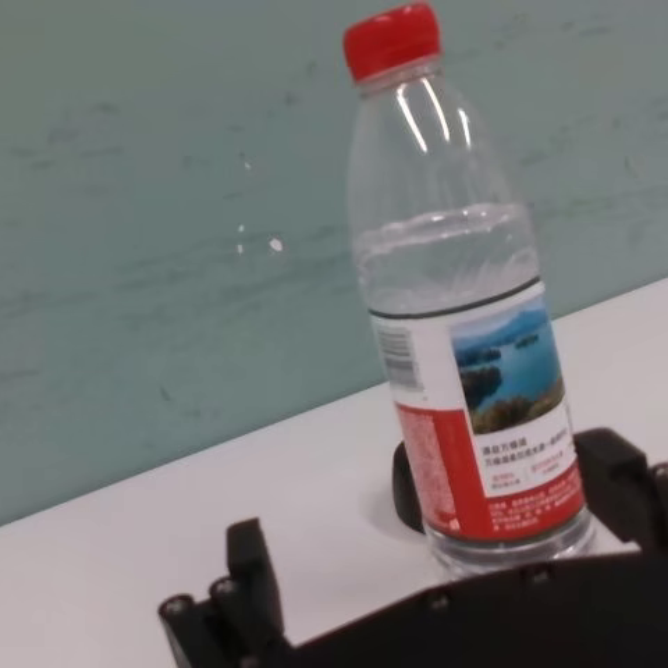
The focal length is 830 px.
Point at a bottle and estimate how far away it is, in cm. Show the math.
Position in the image: (440, 228)
Edge pixels: (368, 304), (537, 270)
Apparent span = √((537 - 368)² + (304 - 270)²) = 172 px
Physical span ≈ 5.9 cm
Depth = focal length · physical span / apparent span = 830 · 5.9 / 172 = 28.5 cm
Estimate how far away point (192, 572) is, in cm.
42.5
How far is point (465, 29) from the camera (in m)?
0.599
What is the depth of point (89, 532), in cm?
50.7
